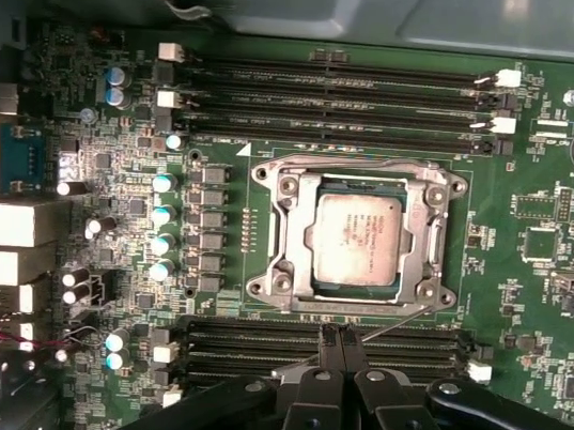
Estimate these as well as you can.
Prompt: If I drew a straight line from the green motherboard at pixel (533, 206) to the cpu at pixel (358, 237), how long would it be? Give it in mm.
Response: 91 mm

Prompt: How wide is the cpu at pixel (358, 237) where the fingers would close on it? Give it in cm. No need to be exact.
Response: 4 cm

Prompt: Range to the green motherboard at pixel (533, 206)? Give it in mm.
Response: 212 mm

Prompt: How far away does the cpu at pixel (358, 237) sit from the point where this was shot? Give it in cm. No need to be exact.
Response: 20 cm

